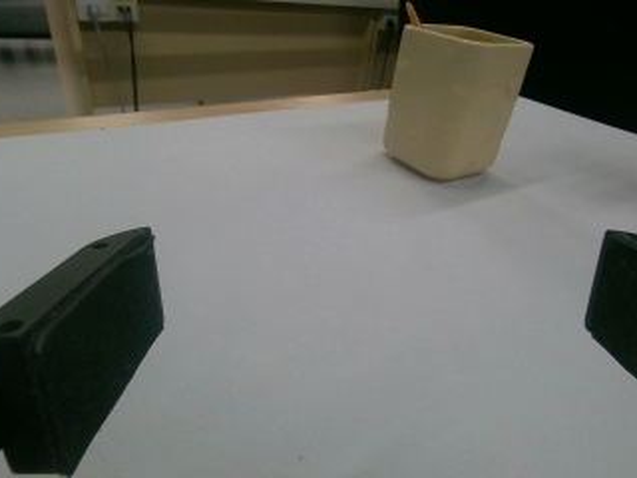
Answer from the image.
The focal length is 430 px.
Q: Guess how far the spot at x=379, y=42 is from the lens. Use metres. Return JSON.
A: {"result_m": 1.875}
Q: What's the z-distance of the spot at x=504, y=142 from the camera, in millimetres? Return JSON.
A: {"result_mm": 474}
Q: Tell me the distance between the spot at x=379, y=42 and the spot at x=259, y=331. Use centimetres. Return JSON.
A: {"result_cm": 191.6}
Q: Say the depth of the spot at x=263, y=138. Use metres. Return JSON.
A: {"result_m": 0.413}
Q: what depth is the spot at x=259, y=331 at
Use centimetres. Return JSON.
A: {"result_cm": 20.8}
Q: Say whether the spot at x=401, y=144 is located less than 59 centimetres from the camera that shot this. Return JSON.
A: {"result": true}
